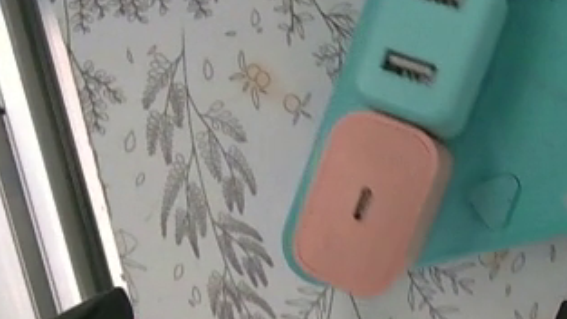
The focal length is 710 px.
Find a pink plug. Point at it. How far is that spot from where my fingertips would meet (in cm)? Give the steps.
Where the fingertips would meet: pixel (341, 311), depth ≈ 14.9 cm
Pink plug: pixel (375, 191), depth ≈ 16.8 cm
Forward = object depth - fingertip depth = 16.8 - 14.9 = 1.9 cm
Right of the fingertips ≈ 0.8 cm
Down from the fingertips ≈ -2.6 cm
Total distance = sqrt(forward^2 + right^2 + down^2) = sqrt(1.9^2 + 0.8^2 + (-2.6)^2) = 3.3 cm
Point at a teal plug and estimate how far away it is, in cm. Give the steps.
Pixel: (441, 4)
Edge pixels: (376, 12), (490, 57)
Span in the image = sqrt((490 - 376)^2 + (57 - 12)^2) = 123 px
Real span ≈ 2.9 cm
Distance from the camera = focal length * real span / span in the image = 710 * 2.9 / 123 = 16.7 cm
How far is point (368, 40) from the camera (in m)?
0.16
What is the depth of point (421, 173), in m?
0.17
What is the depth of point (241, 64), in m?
0.24
